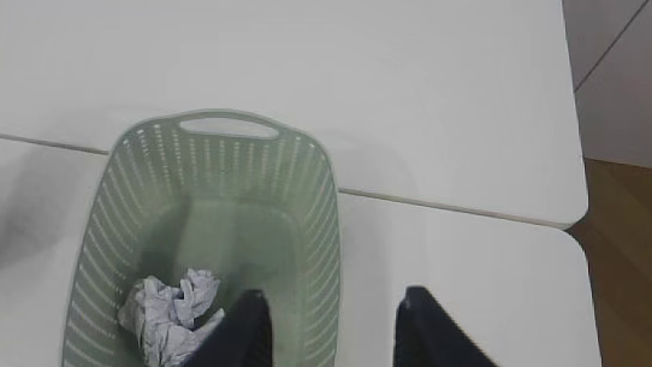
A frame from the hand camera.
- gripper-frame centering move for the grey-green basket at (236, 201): 7.1 centimetres to the left / 13.7 centimetres down
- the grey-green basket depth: 47.2 centimetres
